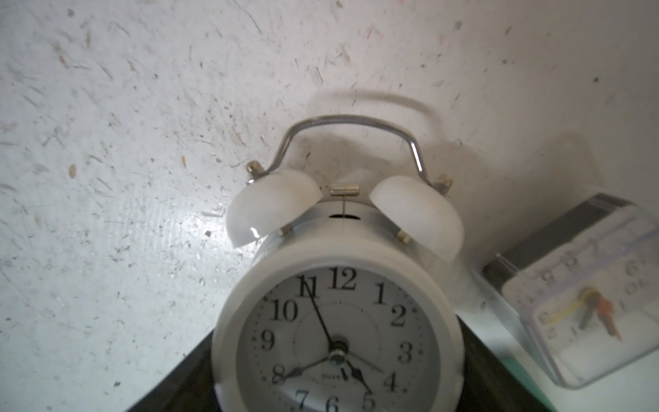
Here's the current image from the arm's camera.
Q1. How far is point (240, 265) from me, looking through this camera? A rough figure will do. Don't use digits.
A1. five inches

Q2. How much distance separates the camera from point (68, 82)? A rough figure will do. Don't use digits.
A2. four inches

Q3. what depth is point (152, 26) at
A rough figure will do. Don't use digits.
A3. four inches

Q4. Is it point (183, 138) or point (64, 386) that's closer to the camera?
A4. point (183, 138)

Q5. the depth at point (336, 150)? A rough figure will do. Don't use digits.
A5. four inches

Q6. How far into the scene is point (88, 258), counting from the camera? A rough figure will do. Don't use digits.
A6. five inches

Q7. How much is the distance from point (68, 82) to point (183, 138)? A rough figure will do. Don't use digits.
A7. two inches

